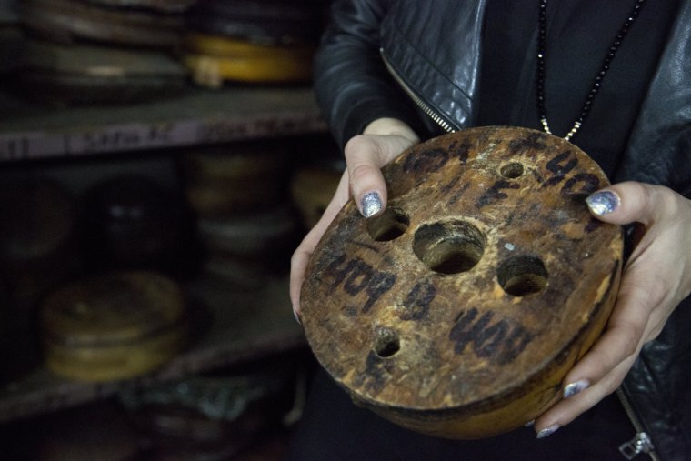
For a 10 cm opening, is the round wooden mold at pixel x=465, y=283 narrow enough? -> Nope.
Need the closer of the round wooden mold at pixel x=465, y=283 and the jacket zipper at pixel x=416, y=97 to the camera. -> The round wooden mold.
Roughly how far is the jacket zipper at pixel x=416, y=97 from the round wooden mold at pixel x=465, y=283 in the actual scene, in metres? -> 0.204 m.
